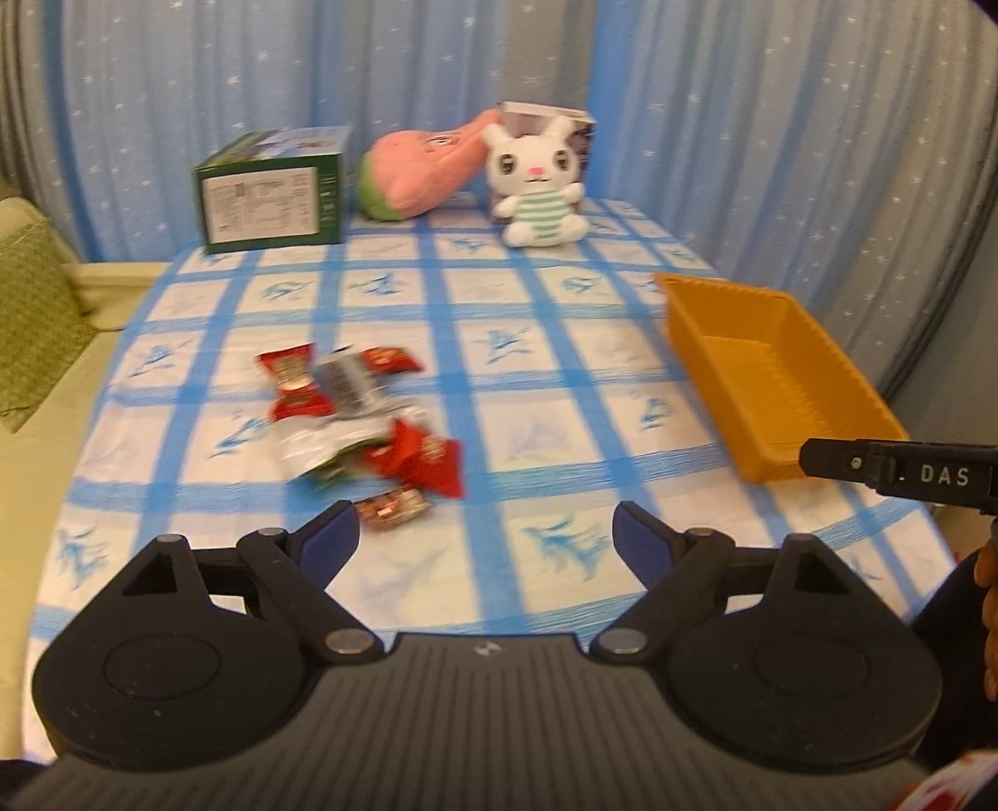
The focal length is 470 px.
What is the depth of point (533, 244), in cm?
61.8
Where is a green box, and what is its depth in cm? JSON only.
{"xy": [272, 189], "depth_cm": 51.8}
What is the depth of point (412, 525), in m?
0.30
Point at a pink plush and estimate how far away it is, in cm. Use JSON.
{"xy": [410, 170], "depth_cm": 59.7}
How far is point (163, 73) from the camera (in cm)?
66.9
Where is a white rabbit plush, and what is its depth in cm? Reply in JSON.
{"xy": [535, 170], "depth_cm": 56.6}
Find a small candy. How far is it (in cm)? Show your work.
Pixel: (382, 359)
Edge pixels: (363, 360), (416, 360)
Size in pixels = 416 − 363 = 53 px
True size ≈ 4.6 cm
Distance = focal length × true size ÷ size in pixels = 470 × 4.6 ÷ 53 = 40.8 cm
